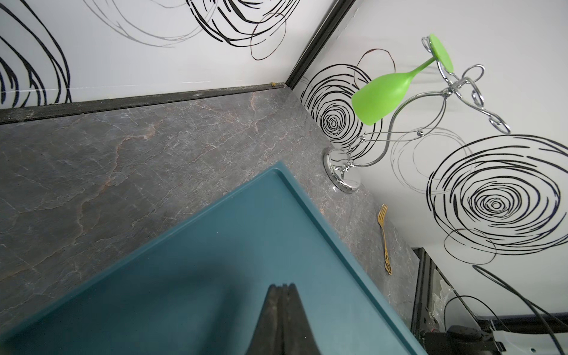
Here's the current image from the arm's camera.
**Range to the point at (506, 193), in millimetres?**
~541 millimetres.

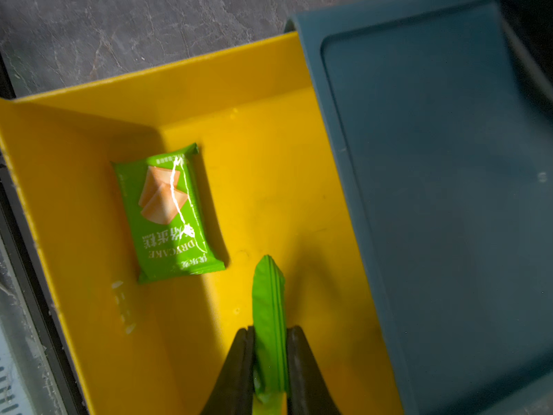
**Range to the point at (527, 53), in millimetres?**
~108 millimetres.

